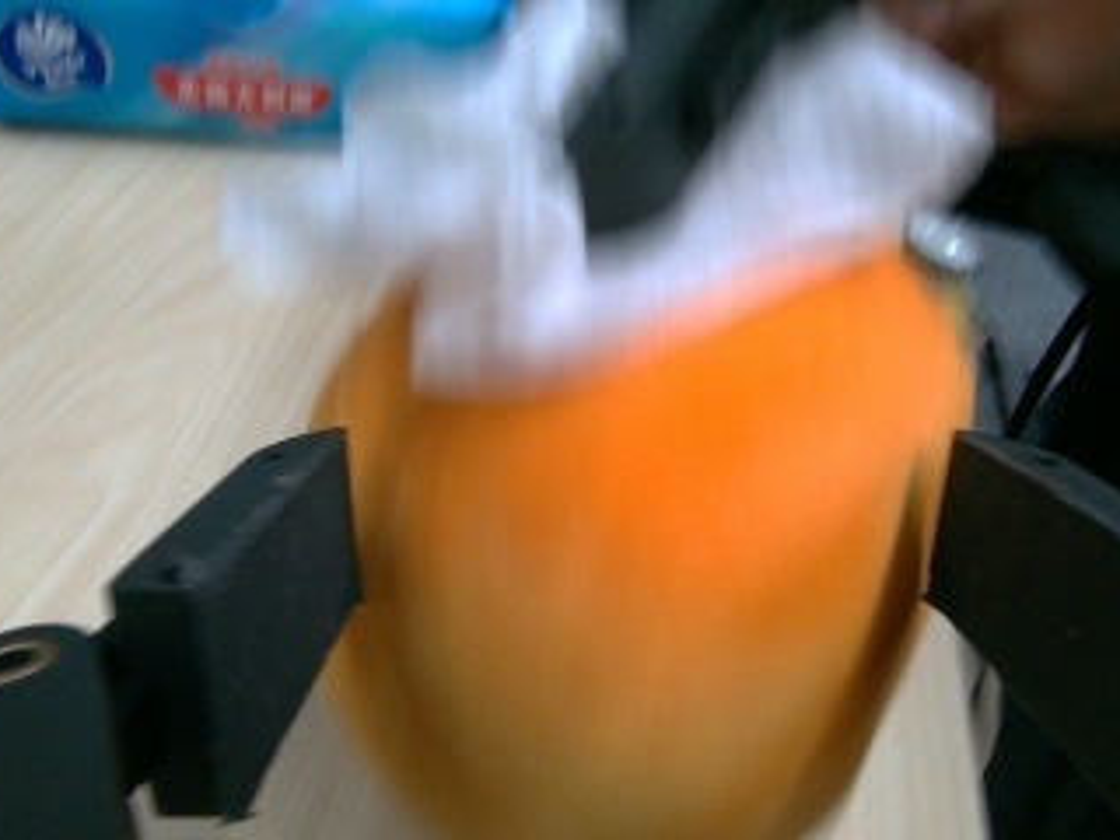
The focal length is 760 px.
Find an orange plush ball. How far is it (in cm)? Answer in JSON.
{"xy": [645, 533], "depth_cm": 9.4}
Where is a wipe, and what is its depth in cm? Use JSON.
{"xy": [439, 211], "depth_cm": 9.4}
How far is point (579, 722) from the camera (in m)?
0.094
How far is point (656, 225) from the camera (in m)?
0.095
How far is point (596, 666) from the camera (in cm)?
9.3
